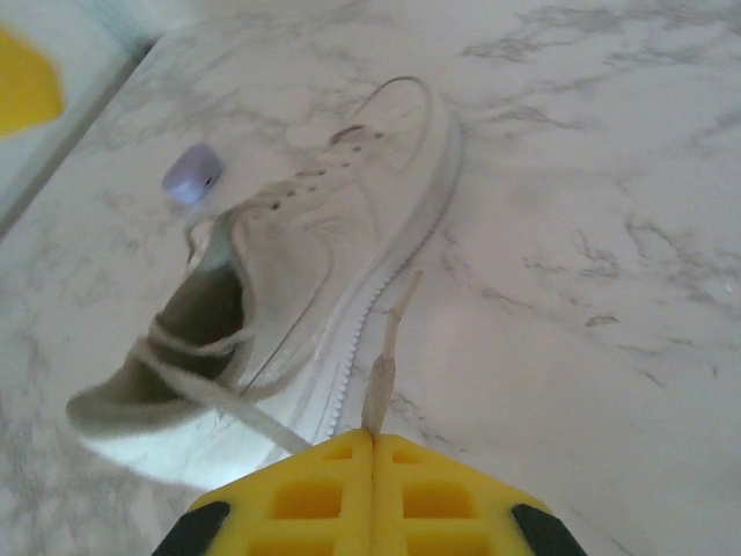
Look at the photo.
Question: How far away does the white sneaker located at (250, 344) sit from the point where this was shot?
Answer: 19.3 centimeters

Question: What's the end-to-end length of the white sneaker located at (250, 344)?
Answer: 24.7 centimeters

